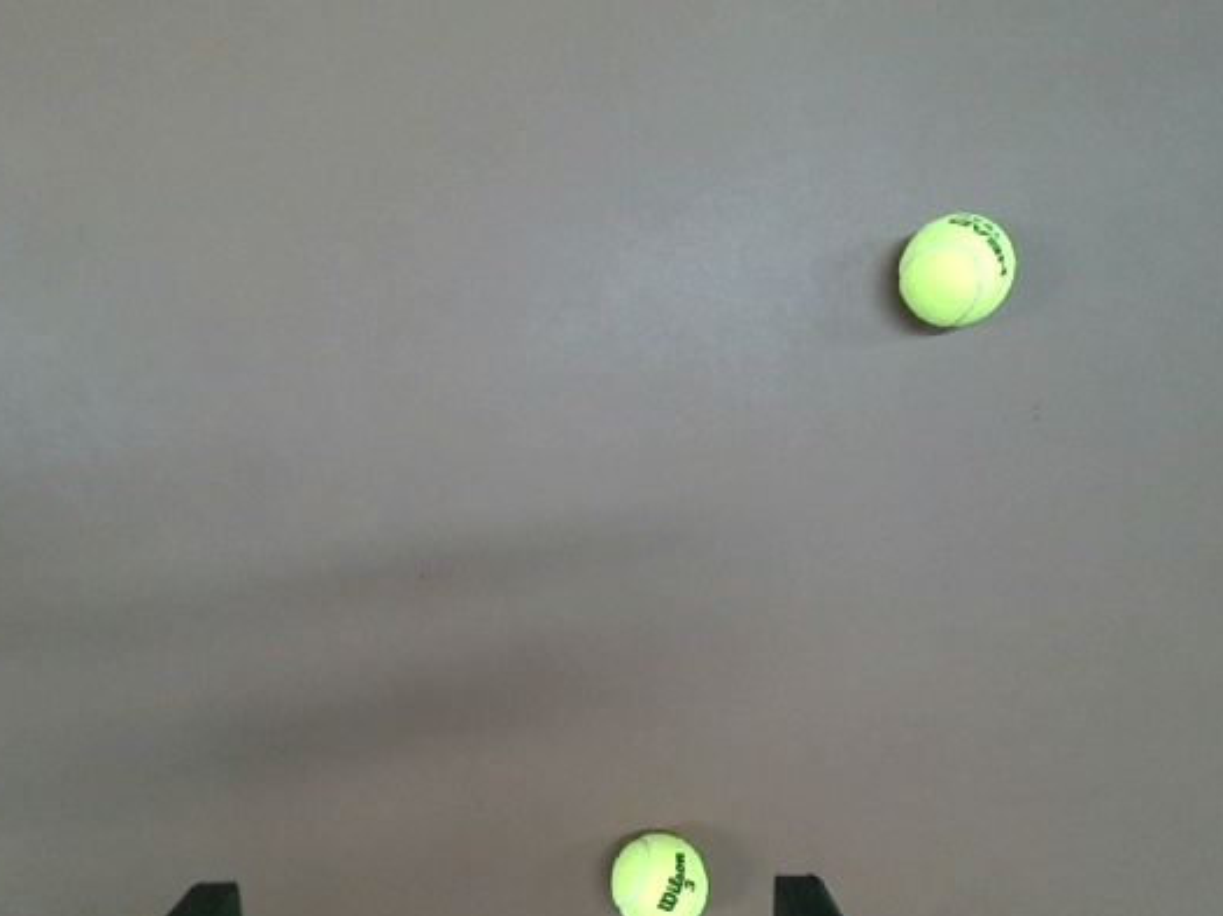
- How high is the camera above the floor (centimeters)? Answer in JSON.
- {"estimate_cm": 62.2}
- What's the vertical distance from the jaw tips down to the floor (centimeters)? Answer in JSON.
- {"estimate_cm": 47.3}
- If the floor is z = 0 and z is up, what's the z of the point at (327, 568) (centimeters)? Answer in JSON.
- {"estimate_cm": 0.0}
